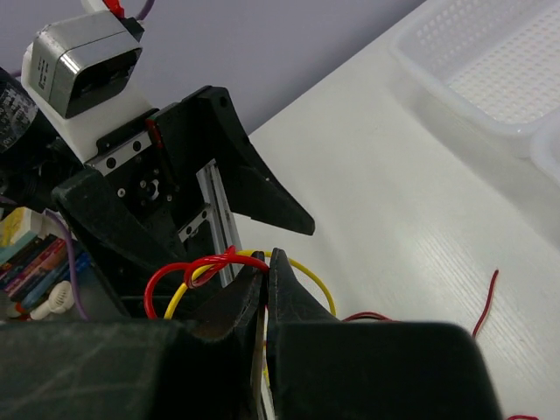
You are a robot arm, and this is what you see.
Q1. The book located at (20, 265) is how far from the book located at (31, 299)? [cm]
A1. Around 8.6 cm.

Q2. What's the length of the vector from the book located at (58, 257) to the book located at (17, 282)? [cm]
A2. Around 10.1 cm.

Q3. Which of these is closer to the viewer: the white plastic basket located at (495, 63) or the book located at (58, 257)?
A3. The white plastic basket.

